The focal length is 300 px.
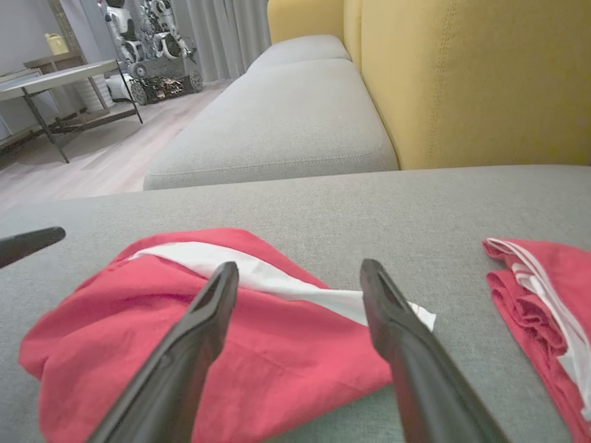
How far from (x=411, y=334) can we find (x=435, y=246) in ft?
0.754

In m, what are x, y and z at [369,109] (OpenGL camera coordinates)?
(0.188, 0.282, -0.792)

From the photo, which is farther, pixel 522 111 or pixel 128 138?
pixel 128 138

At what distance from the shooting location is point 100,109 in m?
3.016

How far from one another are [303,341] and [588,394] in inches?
6.12

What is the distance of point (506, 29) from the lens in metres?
0.408

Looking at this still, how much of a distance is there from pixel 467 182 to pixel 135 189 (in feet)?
4.685

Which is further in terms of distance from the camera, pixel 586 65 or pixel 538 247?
pixel 586 65

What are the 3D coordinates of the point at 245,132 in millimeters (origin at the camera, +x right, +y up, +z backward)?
(-112, 199, -700)

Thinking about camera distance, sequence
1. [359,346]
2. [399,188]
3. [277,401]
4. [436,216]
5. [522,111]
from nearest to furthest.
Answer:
[277,401], [359,346], [436,216], [399,188], [522,111]

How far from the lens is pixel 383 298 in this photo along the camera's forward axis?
87 mm

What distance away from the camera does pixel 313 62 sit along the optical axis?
1.357 meters

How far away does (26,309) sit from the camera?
287mm

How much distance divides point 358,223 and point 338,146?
0.328m

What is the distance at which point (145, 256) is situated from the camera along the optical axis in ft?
0.708

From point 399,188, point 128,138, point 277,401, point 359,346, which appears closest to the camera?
point 277,401

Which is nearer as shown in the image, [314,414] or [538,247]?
[314,414]

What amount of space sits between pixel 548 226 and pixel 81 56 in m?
3.647

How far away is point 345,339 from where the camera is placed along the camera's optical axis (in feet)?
0.650

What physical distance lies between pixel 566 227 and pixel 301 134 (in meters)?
0.484

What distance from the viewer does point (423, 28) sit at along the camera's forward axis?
1.571ft

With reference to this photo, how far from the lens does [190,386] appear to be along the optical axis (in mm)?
65

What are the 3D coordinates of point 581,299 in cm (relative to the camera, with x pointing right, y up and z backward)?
(19.1, -5.2, -19.3)
